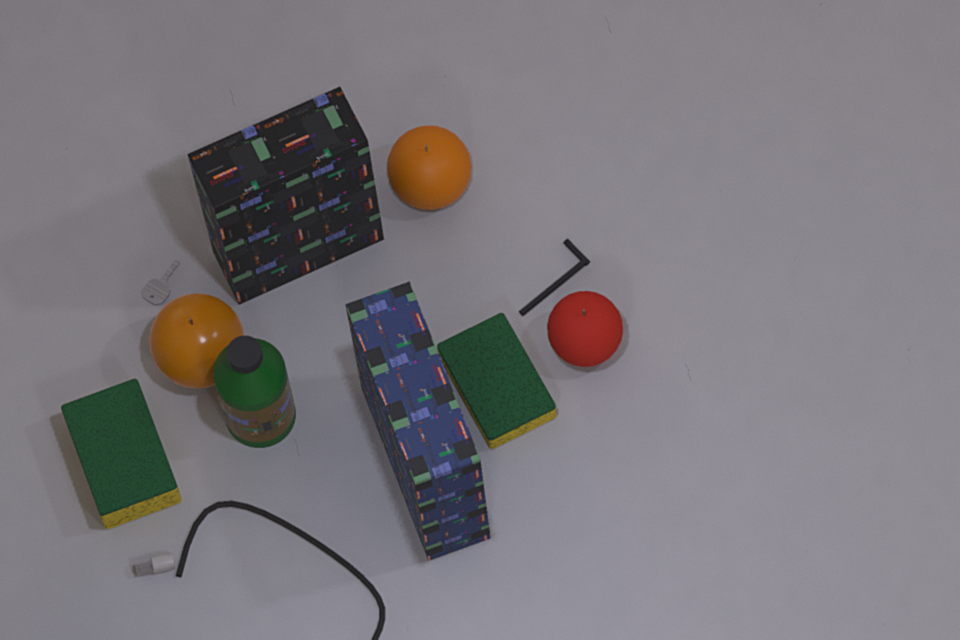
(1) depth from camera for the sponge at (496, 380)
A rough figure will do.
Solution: around 3.5 m
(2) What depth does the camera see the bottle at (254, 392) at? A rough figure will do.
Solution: around 3.4 m
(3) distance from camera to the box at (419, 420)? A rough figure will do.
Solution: around 3.3 m
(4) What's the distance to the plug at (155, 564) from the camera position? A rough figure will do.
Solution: around 3.5 m
